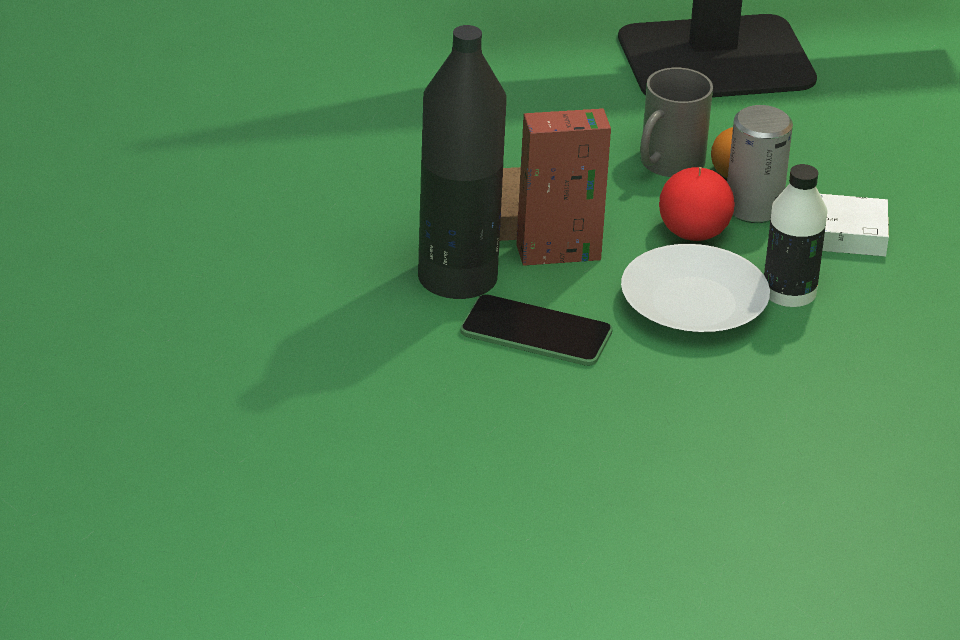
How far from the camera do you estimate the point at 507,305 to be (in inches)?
123.43

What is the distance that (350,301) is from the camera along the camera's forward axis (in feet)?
10.32

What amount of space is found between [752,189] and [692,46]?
0.37 meters

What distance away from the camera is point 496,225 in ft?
10.25

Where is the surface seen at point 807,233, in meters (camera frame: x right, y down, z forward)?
(0.351, -0.093, 3.109)

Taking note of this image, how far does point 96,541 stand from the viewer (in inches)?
110.85

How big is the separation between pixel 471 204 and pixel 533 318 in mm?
143

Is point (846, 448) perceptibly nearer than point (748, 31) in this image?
Yes

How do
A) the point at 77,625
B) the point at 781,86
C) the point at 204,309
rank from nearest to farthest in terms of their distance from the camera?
the point at 77,625 → the point at 204,309 → the point at 781,86

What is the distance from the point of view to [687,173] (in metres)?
3.23

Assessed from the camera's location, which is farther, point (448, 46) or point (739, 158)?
point (448, 46)

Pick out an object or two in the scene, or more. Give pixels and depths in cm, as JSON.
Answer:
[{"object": "box", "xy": [563, 186], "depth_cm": 315.3}]

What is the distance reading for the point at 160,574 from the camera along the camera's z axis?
9.124 feet

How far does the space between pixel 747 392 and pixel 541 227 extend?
311mm

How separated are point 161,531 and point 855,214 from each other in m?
0.91

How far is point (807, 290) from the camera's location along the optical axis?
315.8 centimetres

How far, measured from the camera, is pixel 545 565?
281.2 cm

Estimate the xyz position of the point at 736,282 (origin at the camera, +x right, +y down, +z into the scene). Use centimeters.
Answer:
(28.2, -4.1, 318.2)
